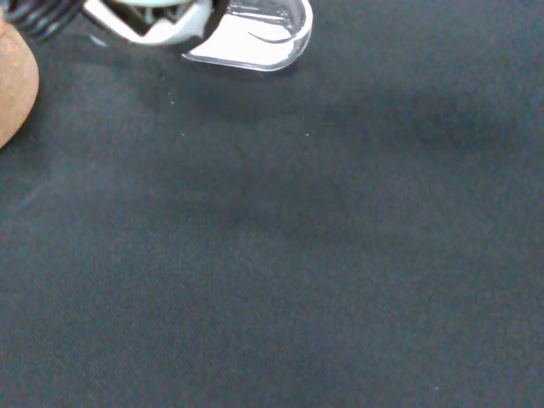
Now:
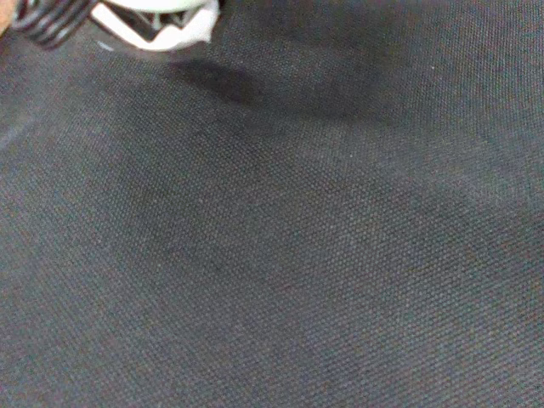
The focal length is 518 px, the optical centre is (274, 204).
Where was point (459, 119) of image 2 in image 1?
[320, 169]
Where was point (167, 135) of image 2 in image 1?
[130, 189]
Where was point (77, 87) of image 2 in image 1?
[72, 157]
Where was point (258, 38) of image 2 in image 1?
[192, 115]
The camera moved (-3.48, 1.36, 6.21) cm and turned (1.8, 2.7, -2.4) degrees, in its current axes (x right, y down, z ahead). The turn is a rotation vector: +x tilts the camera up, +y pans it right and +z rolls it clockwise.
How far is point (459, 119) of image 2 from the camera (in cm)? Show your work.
In image 1: (320, 169)
Lens distortion: small
Without the rotation = (320, 169) rotated by (-1.8, -2.7, 2.4) degrees = (297, 187)
Disparity in x = 297 - 459 = -162 px
Pixels from centre = 297 - 274 = 23 px
Depth = (focal length · move right - pixels from centre · move ahead) / disparity = (518 · (-3.48) - 23 · 6.21) / (-162) = (-1802.64 - 142.83) / (-162) = -1945.47 / (-162) = 12.0 cm
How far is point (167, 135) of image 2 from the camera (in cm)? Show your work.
In image 1: (130, 189)
Lens distortion: small
Without the rotation = (130, 189) rotated by (-1.8, -2.7, 2.4) degrees = (104, 199)
Disparity in y = 199 - 135 = 64 px
Pixels from centre = 199 - 204 = -5 px
Depth = (focal length · move down - pixels from centre · move ahead) / disparity = (518 · 1.36 - (-5) · 6.21) / 64 = (704.48 - (-31.05)) / 64 = 735.53 / 64 = 11.5 cm
